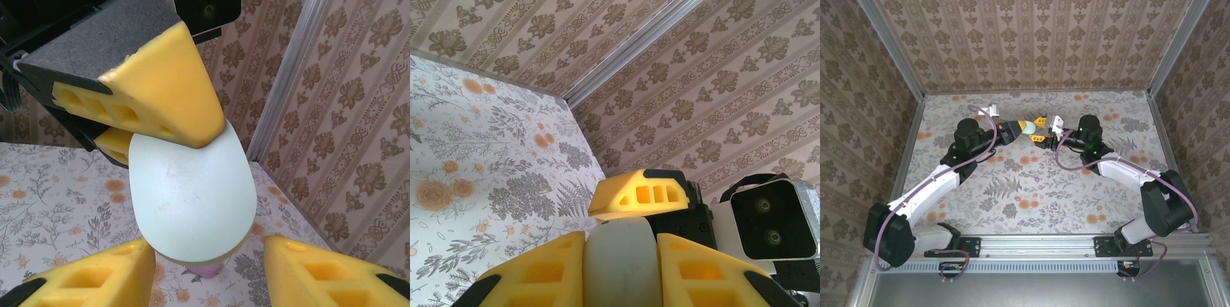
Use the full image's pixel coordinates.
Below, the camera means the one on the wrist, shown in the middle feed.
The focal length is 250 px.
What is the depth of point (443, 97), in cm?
43.9
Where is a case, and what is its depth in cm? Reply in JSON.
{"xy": [618, 268], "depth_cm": 6.8}
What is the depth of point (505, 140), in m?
0.506
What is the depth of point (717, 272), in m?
0.063
